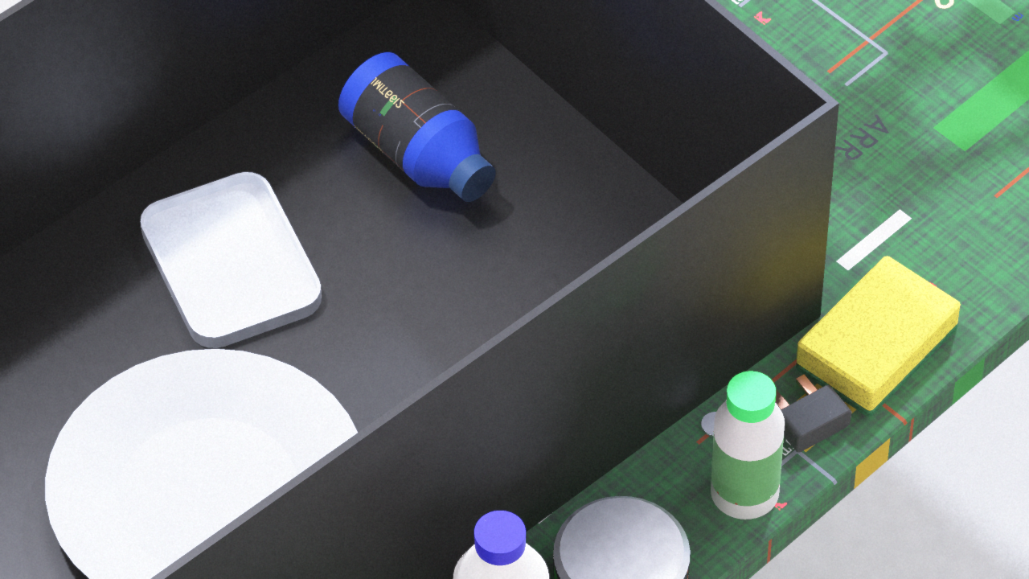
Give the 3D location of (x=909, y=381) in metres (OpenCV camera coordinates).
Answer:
(0.257, 0.060, 2.591)

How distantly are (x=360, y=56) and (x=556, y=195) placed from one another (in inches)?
7.21

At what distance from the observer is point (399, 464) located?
2.349m

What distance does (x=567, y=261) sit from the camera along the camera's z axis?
8.689ft

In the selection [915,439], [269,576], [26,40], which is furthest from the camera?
[915,439]

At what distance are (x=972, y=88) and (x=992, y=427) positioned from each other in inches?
29.59

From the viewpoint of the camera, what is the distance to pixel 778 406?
2566 millimetres

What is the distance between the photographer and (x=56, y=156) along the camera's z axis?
2626 millimetres

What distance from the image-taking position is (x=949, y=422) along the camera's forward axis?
3442 millimetres

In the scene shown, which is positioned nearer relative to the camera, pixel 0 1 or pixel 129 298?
pixel 129 298

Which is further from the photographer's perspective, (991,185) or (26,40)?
(991,185)

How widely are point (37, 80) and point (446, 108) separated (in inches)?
11.06

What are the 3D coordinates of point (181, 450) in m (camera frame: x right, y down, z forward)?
(-0.214, 0.103, 2.555)

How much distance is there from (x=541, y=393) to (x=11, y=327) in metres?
0.403

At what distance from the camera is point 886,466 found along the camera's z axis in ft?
11.205

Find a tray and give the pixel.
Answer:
(231, 260)

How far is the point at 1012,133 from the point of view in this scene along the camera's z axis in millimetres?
2715

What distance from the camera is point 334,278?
2.642 m

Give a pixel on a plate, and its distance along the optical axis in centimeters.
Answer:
(182, 455), 255.2 centimeters
